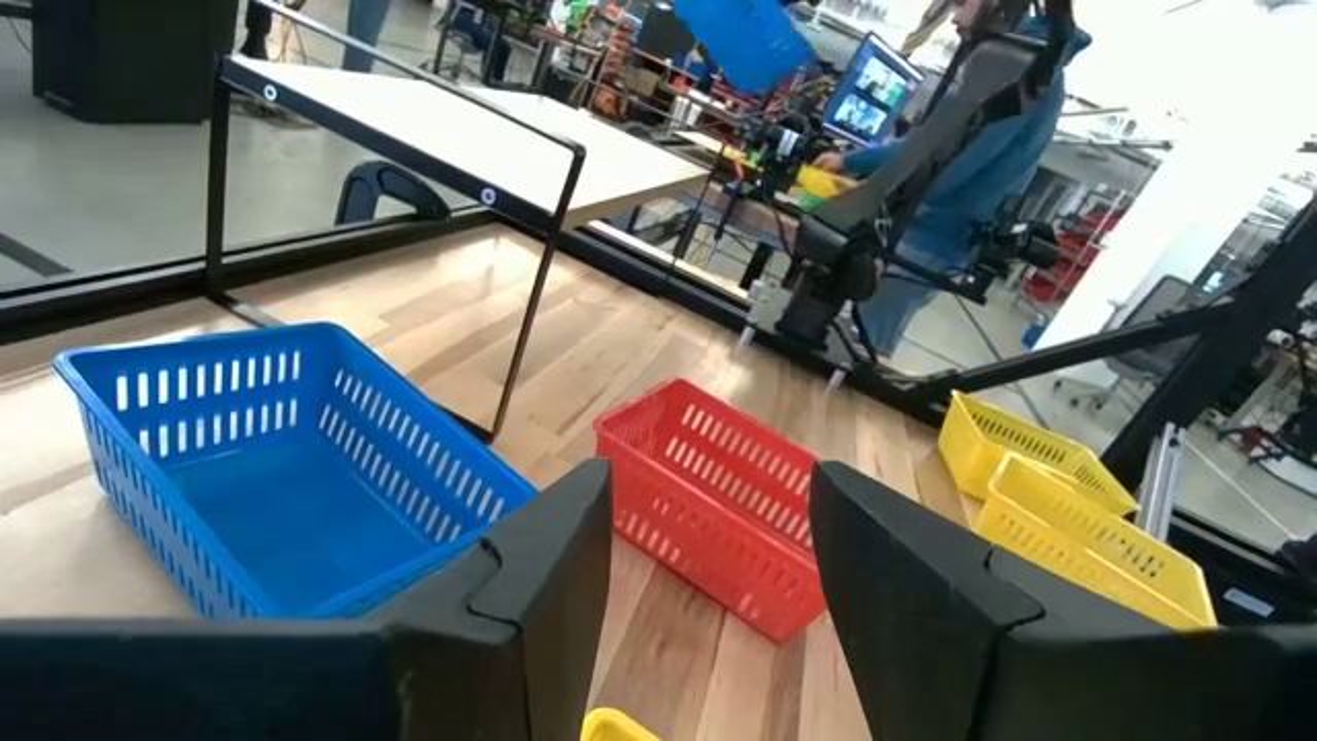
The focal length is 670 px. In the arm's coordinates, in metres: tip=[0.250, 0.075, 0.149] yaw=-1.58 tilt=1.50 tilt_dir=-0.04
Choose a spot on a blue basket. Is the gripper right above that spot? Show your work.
Blue basket: pixel (303, 486)
Spot straight below the gripper: below the image
Error right in the image ~ -0.124 m
Error up in the image ~ 0.166 m
Image right, in the arm's axes = (cos(yaw), sin(yaw)) = (cos(-1.58), sin(-1.58)) = (-0.009, -1.000)
Image up, in the arm's axes = (-sin(yaw), cos(yaw)) = (1.000, -0.009)
Move = error right * image right + error up * image up = -0.124 * (-0.009, -1.000) + 0.166 * (1.000, -0.009) = (0.167, 0.123) m
Goal = tip + move = (0.250, 0.075) + (0.167, 0.123) = (0.417, 0.198) m
Distance to move = sqrt(0.167**2 + 0.123**2) = 0.207 m
Lined up (within 0.02 m)? 0.207 >= 0.02, so no
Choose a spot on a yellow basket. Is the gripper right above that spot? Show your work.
Yellow basket: pixel (1036, 532)
Spot straight below the gripper: below the image
Error right in the image ~ 0.320 m
Error up in the image ~ 0.291 m
Image right, in the arm's axes = (cos(yaw), sin(yaw)) = (cos(-1.58), sin(-1.58)) = (-0.009, -1.000)
Image up, in the arm's axes = (-sin(yaw), cos(yaw)) = (1.000, -0.009)
Move = error right * image right + error up * image up = 0.320 * (-0.009, -1.000) + 0.291 * (1.000, -0.009) = (0.288, -0.323) m
Goal = tip + move = (0.250, 0.075) + (0.288, -0.323) = (0.538, -0.248) m
Distance to move = sqrt(0.288**2 + (-0.323)**2) = 0.433 m
Lined up (within 0.02 m)? 0.433 >= 0.02, so no
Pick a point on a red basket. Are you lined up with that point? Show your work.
Red basket: pixel (710, 474)
Spot straight below the gripper: below the image
Error right in the image ~ 0.083 m
Error up in the image ~ 0.279 m
Image right, in the arm's axes = (cos(yaw), sin(yaw)) = (cos(-1.58), sin(-1.58)) = (-0.009, -1.000)
Image up, in the arm's axes = (-sin(yaw), cos(yaw)) = (1.000, -0.009)
Move = error right * image right + error up * image up = 0.083 * (-0.009, -1.000) + 0.279 * (1.000, -0.009) = (0.278, -0.086) m
Goal = tip + move = (0.250, 0.075) + (0.278, -0.086) = (0.528, -0.011) m
Distance to move = sqrt(0.278**2 + (-0.086)**2) = 0.291 m
Lined up (within 0.02 m)? 0.291 >= 0.02, so no
